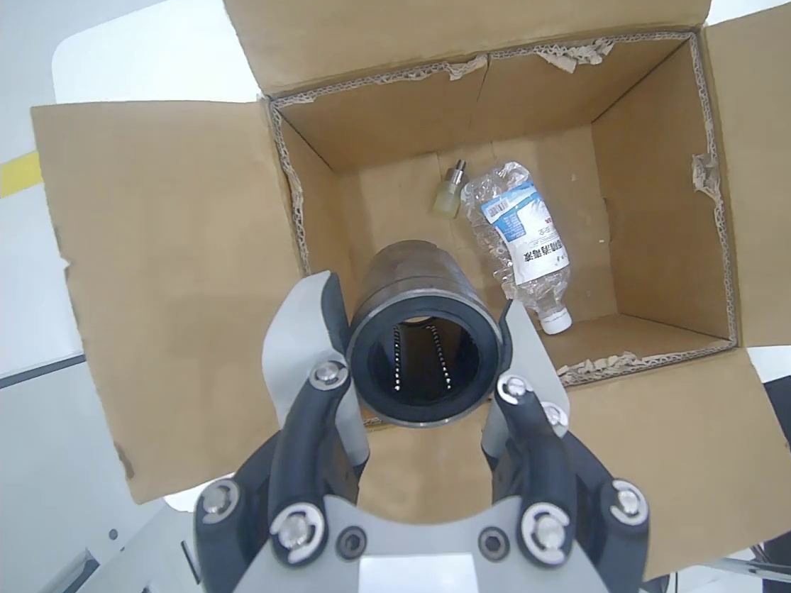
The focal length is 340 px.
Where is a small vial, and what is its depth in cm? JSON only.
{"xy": [447, 198], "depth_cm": 35.5}
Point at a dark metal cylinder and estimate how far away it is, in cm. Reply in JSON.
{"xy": [410, 269], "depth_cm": 11.3}
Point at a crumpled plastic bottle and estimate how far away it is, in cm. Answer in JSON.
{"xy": [522, 235], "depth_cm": 32.3}
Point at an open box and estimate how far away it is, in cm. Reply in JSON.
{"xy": [660, 223], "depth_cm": 29.8}
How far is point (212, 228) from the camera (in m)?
0.20
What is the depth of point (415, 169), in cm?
36.9
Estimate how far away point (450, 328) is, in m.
0.12
